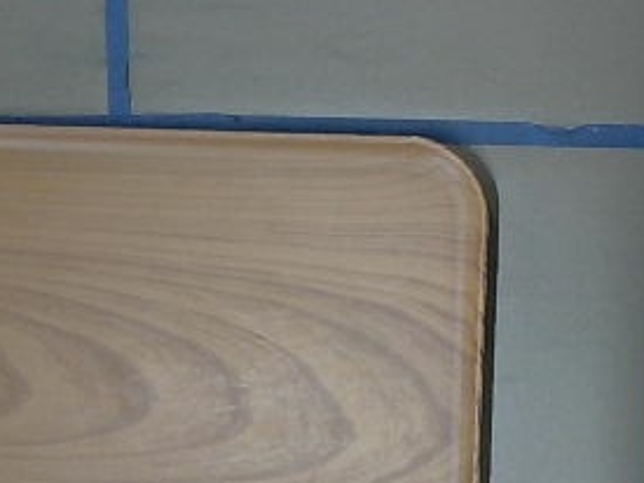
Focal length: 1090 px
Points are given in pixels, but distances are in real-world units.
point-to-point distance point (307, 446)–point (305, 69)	16.5 cm.
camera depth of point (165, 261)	49.5 cm.
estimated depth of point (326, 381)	48.1 cm.
